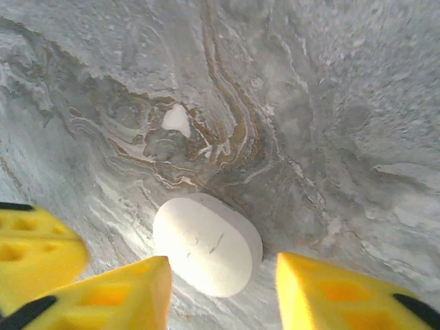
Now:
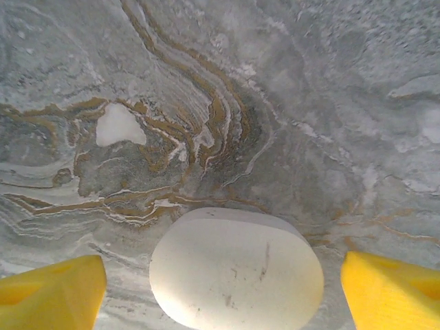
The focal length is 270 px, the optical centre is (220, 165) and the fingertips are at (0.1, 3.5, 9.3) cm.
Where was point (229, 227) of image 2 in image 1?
[204, 212]
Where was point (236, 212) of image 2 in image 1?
[222, 206]
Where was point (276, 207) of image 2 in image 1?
[256, 216]
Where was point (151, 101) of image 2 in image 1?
[200, 110]
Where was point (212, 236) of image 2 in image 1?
[193, 214]
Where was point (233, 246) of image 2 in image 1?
[202, 226]
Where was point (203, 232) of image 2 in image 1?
[189, 209]
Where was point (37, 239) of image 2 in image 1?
[115, 171]
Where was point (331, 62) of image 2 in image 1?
[334, 125]
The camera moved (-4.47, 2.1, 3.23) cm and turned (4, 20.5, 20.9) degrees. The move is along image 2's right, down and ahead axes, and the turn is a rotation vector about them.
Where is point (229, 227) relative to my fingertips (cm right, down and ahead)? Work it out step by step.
In image 1: (204, 212)
Lens distortion: small
Without the rotation = (204, 212) rotated by (-4, -20.5, -20.9) degrees = (126, 257)
Parallax in x = 126 - 229 = -103 px
Pixels from centre = 126 - 220 = -94 px
Depth = (focal length · move right - pixels from centre · move ahead) / parallax = (270 · (-4.47) - (-94) · 3.23) / (-103) = (-1206.9 - (-303.62)) / (-103) = -903.28 / (-103) = 8.8 cm
Right of the camera = (x - centre x) · depth / focal length = (229 - 220) · 8.8 / 270 = 0.3 cm
Down from the camera = (y - centre y) · depth / focal length = (227 - 165) · 8.8 / 270 = 2.0 cm
From the fingertips = (right, down, depth) - fingertips = (0.3, 2.0, 8.8) - (0.1, 3.5, 9.3) = (0.2, -1.5, -0.5) cm
If I closed now, would that point be between the fingertips? maybe
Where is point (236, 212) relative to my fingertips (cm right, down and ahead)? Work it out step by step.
In image 1: (222, 206)
Lens distortion: small
Without the rotation = (222, 206) rotated by (-4, -20.5, -20.9) degrees = (143, 243)
Parallax in x = 143 - 236 = -93 px
Pixels from centre = 143 - 220 = -77 px
Depth = (focal length · move right - pixels from centre · move ahead) / parallax = (270 · (-4.47) - (-77) · 3.23) / (-93) = (-1206.9 - (-248.71)) / (-93) = -958.19 / (-93) = 10.3 cm
Right of the camera = (x - centre x) · depth / focal length = (236 - 220) · 10.3 / 270 = 0.6 cm
Down from the camera = (y - centre y) · depth / focal length = (212 - 165) · 10.3 / 270 = 1.8 cm
From the fingertips = (right, down, depth) - fingertips = (0.6, 1.8, 10.3) - (0.1, 3.5, 9.3) = (0.5, -1.7, 1.0) cm
If I closed now, would that point be between the fingertips? no
